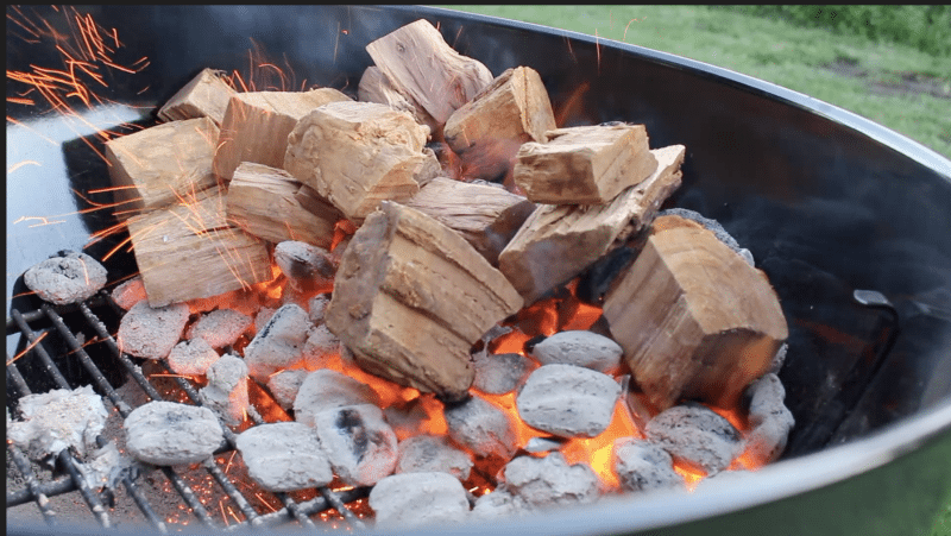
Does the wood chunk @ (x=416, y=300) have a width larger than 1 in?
yes

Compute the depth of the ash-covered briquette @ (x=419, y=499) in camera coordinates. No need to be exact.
The ash-covered briquette @ (x=419, y=499) sits about 23 in away.

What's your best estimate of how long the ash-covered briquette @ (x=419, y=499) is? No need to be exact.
It measures roughly 2 in.

